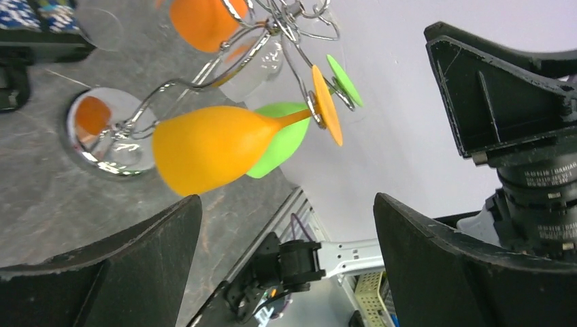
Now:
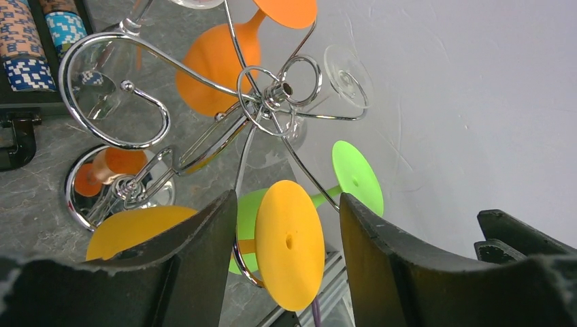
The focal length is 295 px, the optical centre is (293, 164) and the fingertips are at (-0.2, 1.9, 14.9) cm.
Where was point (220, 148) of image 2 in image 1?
[243, 63]
